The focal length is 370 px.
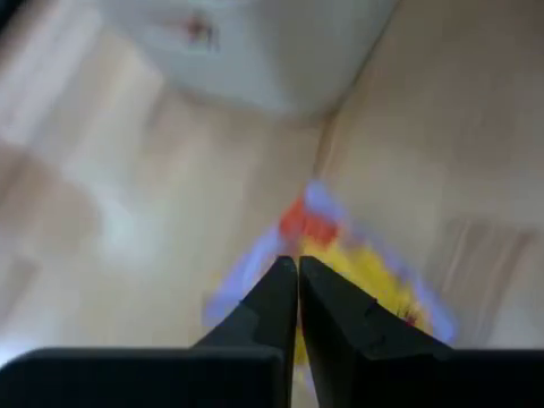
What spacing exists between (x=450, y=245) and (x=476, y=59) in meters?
0.093

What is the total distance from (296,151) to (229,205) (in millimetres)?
43

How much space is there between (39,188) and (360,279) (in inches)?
8.20

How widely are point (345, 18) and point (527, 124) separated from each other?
88 millimetres

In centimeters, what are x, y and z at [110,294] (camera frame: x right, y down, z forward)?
(-8.1, 4.5, 18.1)

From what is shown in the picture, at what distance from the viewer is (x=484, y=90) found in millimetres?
166

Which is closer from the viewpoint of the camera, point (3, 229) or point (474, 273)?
point (474, 273)

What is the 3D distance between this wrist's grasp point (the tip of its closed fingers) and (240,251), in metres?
0.064

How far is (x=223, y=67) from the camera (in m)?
0.171

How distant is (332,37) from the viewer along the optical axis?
0.153m

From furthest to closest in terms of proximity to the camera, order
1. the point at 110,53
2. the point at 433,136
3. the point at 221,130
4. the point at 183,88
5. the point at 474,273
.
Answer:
the point at 110,53
the point at 183,88
the point at 221,130
the point at 433,136
the point at 474,273

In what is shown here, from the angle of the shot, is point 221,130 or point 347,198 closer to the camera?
point 347,198

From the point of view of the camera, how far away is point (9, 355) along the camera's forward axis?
18.5 centimetres

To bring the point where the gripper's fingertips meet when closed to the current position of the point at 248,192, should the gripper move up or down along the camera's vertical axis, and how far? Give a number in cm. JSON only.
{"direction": "up", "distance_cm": 2.6}

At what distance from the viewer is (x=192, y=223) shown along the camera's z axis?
0.603ft

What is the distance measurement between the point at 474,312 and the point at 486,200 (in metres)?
0.045

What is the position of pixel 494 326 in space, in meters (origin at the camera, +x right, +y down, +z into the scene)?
(0.077, 0.043, 0.128)

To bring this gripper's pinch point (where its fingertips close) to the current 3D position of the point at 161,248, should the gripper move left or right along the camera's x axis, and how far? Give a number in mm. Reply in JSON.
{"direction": "left", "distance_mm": 63}

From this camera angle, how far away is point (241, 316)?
68 mm

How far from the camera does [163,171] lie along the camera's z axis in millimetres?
204

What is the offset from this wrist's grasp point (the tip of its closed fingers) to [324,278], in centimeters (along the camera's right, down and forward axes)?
(0.5, -0.2, -2.1)

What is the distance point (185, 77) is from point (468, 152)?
0.491ft

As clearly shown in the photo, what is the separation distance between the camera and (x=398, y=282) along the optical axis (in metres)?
0.139

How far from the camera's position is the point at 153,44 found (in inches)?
7.35

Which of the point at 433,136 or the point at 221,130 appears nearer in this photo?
the point at 433,136

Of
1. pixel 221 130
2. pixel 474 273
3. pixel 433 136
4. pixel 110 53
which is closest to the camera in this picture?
pixel 474 273

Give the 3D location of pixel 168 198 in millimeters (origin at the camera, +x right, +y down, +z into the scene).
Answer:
(-56, -3, 195)
